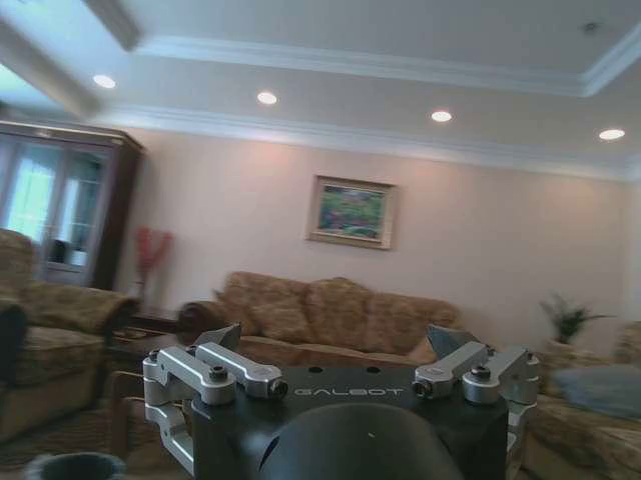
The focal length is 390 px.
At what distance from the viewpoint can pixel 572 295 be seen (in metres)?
3.58

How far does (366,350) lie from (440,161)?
1.98m

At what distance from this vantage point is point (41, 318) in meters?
2.22

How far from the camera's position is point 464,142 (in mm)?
3797

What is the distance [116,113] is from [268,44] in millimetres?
2103

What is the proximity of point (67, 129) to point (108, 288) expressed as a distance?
1523 mm

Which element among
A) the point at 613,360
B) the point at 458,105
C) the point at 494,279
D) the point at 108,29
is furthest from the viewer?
the point at 494,279

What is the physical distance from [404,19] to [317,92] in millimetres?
1006

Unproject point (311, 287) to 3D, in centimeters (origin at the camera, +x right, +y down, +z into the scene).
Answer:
(-3.1, 39.8, 348.1)

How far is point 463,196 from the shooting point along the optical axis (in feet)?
12.41

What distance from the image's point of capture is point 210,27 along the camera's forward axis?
2.83m

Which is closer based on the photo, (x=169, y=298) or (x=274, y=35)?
(x=274, y=35)

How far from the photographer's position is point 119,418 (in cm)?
160.2

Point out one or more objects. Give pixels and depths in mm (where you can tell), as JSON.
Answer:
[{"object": "trash bin", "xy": [75, 466]}, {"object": "sofa", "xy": [321, 315], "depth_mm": 3352}]

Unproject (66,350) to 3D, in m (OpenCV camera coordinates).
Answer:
(-1.182, 0.514, 1.847)

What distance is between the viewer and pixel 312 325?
10.896 ft

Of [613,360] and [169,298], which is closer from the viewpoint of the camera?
[613,360]

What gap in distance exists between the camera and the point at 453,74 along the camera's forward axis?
9.460 feet
